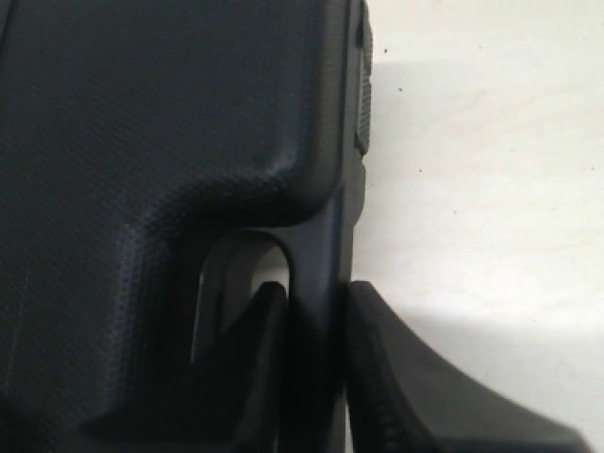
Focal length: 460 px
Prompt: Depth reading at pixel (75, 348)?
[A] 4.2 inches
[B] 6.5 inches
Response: A

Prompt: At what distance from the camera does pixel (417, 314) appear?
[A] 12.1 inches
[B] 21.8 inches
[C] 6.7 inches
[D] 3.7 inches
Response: C

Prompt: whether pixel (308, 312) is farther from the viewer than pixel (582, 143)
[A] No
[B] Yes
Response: A

